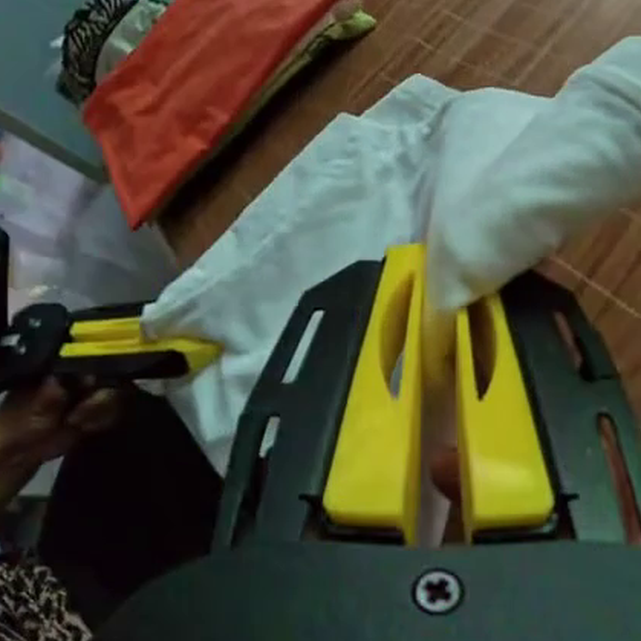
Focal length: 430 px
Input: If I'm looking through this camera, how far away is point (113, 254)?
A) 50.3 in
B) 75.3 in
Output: B)
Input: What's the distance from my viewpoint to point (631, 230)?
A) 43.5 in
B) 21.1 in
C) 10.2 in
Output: C)
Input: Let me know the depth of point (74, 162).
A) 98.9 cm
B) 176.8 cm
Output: B)
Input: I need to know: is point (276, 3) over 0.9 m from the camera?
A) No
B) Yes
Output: A)
